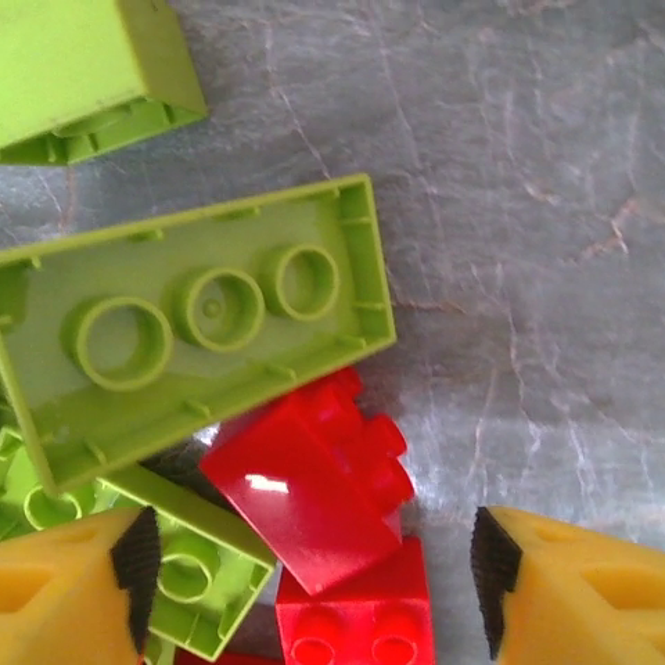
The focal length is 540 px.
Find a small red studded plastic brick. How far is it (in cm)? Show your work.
Pixel: (308, 485)
Endpoints: (267, 406), (385, 557)
Size in pixels = √((385 − 267)² + (557 − 406)²) = 192 px
Physical size ≈ 3.2 cm
Distance from the camera = focal length × physical size / size in pixels = 540 × 3.2 / 192 = 9.0 cm
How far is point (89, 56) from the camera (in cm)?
7.2
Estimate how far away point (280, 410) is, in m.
0.086
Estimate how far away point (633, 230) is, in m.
0.102
